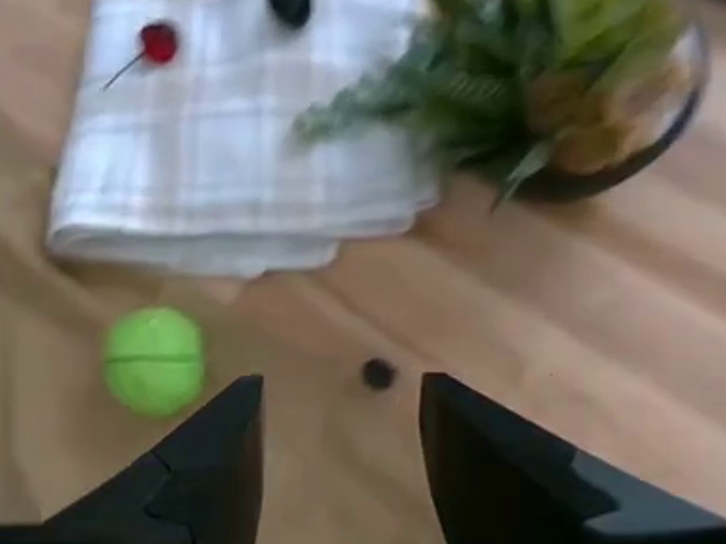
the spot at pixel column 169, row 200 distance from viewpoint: 12.4 in
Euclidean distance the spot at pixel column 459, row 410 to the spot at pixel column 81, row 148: 12.1 in
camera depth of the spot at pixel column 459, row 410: 3.5 in
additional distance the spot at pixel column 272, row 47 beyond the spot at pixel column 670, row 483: 2.5 in
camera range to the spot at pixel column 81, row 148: 12.9 in
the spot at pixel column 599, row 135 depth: 9.0 in
